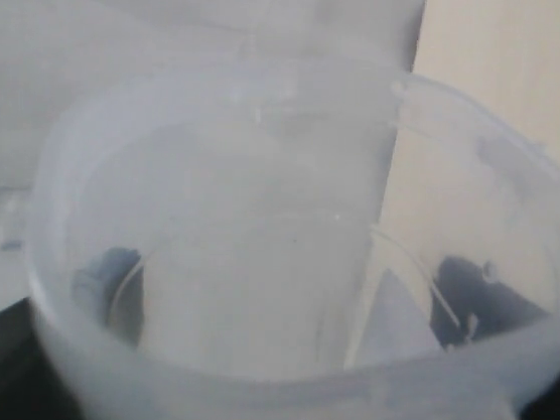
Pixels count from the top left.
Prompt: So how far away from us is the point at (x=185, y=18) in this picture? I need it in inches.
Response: 16.8 in.

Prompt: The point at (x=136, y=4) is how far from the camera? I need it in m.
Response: 0.414 m.

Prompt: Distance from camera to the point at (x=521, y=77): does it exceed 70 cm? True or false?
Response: False.

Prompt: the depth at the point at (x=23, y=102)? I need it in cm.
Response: 36.7 cm.

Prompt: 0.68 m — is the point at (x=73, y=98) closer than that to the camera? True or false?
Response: True.

